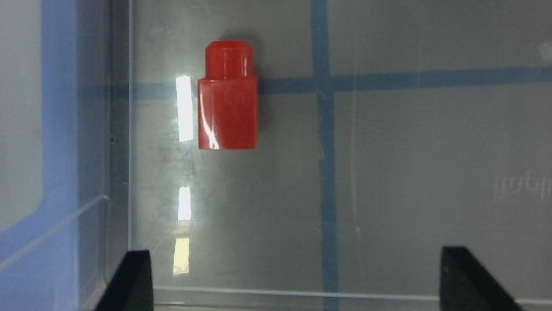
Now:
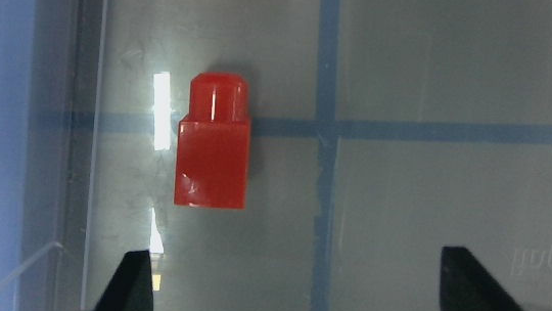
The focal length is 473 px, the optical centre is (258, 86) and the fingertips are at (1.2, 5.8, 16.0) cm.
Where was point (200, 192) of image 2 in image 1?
[219, 137]
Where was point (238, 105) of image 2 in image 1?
[246, 64]
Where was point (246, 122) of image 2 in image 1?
[253, 78]
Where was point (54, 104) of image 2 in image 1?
[96, 77]
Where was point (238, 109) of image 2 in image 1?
[246, 68]
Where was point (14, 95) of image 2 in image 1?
[66, 69]
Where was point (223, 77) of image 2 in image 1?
[231, 42]
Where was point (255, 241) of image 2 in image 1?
[269, 184]
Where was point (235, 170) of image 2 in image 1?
[247, 117]
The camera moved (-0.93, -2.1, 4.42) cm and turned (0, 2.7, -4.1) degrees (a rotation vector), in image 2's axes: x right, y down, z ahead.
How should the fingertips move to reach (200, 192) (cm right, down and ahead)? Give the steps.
Same point in image 1: (219, 137)
Lens distortion: small
Corrected for the turn = (219, 137) rotated by (0, -2.7, 4.1) degrees = (193, 134)
Disparity in y = 134 - 192 = -58 px
Pixels from centre = 134 - 86 = 48 px
Depth = (focal length * move down - pixels from centre * move ahead) / disparity = (473 * (-2.1) - 48 * 4.42) / (-58) = (-993.3 - 212.16) / (-58) = -1205.46 / (-58) = 20.8 cm
Right of the camera = (x - centre x) * depth / focal length = (200 - 258) * 20.8 / 473 = -2.6 cm
Down from the camera = (y - centre y) * depth / focal length = (192 - 86) * 20.8 / 473 = 4.7 cm
Offset = (right, down, depth) - fingertips = (-2.6, 4.7, 20.8) - (1.2, 5.8, 16.0) = (-3.8, -1.1, 4.8) cm
If I closed now, would that point be between the fingertips? no
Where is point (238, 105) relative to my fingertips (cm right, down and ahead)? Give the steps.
Same point in image 1: (246, 64)
Lens distortion: small
Corrected for the turn = (246, 64) rotated by (0, -2.7, 4.1) degrees = (225, 62)
Disparity in y = 62 - 105 = -43 px
Pixels from centre = 62 - 86 = -24 px
Depth = (focal length * move down - pixels from centre * move ahead) / disparity = (473 * (-2.1) - (-24) * 4.42) / (-43) = (-993.3 - (-106.08)) / (-43) = -887.22 / (-43) = 20.6 cm
Right of the camera = (x - centre x) * depth / focal length = (238 - 258) * 20.6 / 473 = -0.9 cm
Down from the camera = (y - centre y) * depth / focal length = (105 - 86) * 20.6 / 473 = 0.8 cm
Offset = (right, down, depth) - fingertips = (-0.9, 0.8, 20.6) - (1.2, 5.8, 16.0) = (-2.1, -5.0, 4.6) cm
If I closed now, would that point be between the fingertips? no
